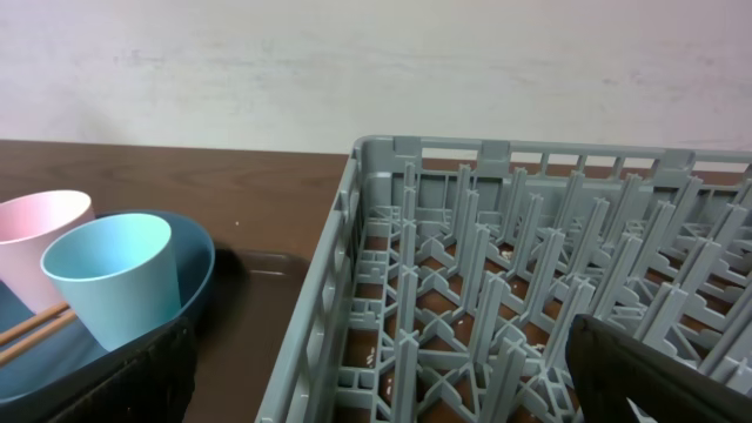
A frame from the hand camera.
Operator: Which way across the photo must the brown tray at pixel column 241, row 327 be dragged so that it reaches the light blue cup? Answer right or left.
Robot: left
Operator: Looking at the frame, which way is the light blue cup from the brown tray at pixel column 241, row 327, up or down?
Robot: up
